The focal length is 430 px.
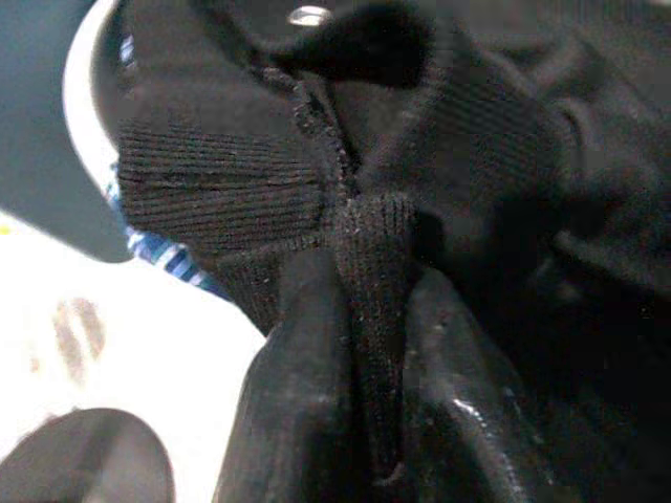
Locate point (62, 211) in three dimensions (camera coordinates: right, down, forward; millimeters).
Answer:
(-165, -26, 248)

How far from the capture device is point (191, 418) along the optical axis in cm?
66.1

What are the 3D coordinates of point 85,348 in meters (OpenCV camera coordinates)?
(-0.444, 0.165, 0.729)

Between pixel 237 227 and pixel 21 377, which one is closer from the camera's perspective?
pixel 237 227

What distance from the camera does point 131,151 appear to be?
0.103 metres

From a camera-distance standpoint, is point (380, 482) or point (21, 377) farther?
point (21, 377)

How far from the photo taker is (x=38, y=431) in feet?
2.153

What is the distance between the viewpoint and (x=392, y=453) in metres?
0.069

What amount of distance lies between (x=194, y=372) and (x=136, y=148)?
25.94 inches

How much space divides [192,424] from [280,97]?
66.3cm

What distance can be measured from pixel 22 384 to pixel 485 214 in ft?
2.879

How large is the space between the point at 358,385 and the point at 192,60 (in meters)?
0.115

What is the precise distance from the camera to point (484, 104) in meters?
0.089

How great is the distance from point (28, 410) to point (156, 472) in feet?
0.876

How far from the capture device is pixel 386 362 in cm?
6.9

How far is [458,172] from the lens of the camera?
0.303ft

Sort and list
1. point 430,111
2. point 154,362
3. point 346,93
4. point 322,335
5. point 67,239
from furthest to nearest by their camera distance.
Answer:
point 154,362 → point 67,239 → point 346,93 → point 430,111 → point 322,335

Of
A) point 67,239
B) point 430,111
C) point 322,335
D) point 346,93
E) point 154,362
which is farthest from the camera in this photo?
point 154,362

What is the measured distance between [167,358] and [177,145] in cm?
68.5

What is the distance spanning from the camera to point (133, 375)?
698 millimetres

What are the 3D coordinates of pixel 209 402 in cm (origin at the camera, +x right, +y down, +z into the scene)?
(-20.8, 23.8, 67.0)

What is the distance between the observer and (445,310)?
0.068m

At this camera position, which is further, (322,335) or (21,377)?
(21,377)
